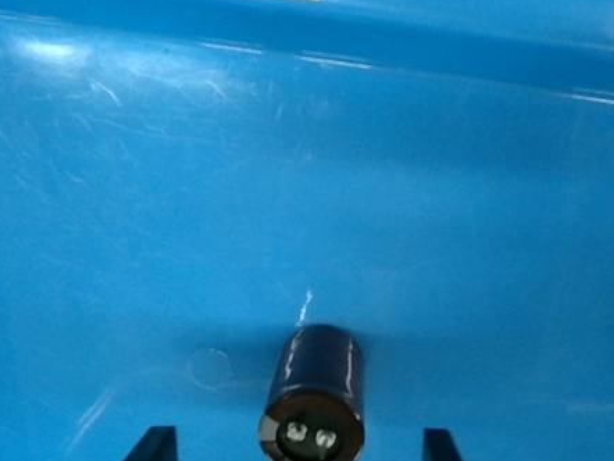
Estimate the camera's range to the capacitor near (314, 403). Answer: 147 mm.
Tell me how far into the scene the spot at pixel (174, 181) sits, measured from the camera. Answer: 175 mm or so.
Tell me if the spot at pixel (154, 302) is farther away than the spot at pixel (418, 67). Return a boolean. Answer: True
